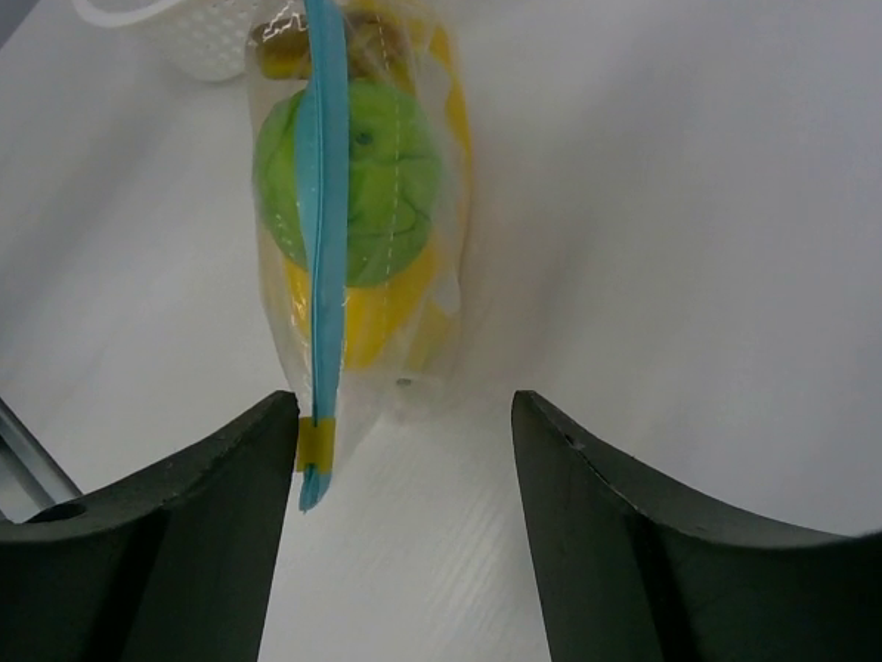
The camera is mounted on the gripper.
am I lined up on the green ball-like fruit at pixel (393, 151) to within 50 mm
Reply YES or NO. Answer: YES
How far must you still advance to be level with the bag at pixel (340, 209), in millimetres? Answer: 40 mm
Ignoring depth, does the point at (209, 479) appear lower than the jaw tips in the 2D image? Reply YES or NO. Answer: YES
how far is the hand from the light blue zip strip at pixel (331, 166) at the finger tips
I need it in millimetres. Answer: 64 mm
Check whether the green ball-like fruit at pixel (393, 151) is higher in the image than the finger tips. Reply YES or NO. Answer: YES
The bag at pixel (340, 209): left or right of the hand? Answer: Left
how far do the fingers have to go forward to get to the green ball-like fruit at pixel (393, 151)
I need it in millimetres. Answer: 80 mm
